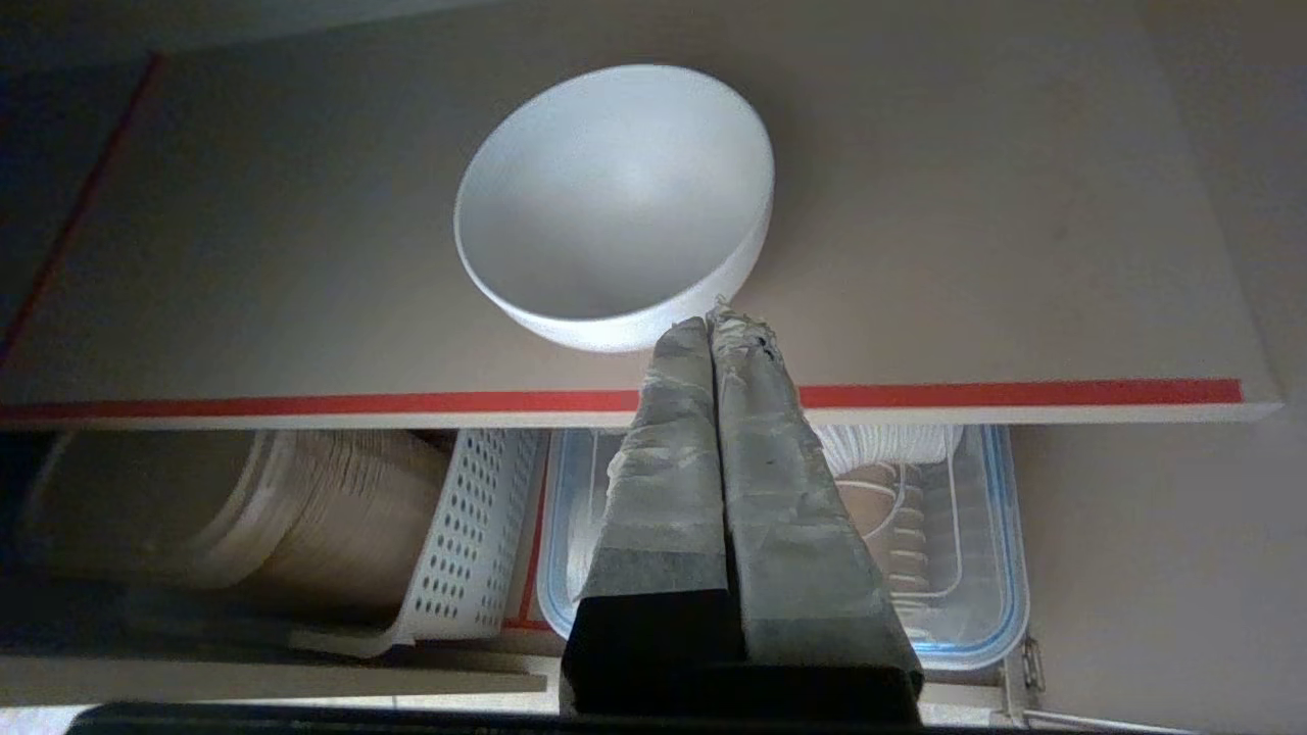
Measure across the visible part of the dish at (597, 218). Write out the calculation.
Physical size ≈ 12.4 cm
Opposite edges: (480, 291), (760, 119)
Size in the image = √((760 − 480)² + (291 − 119)²) = 329 px
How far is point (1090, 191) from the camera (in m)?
0.268
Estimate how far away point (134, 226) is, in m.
0.378
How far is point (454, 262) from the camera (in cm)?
32.2
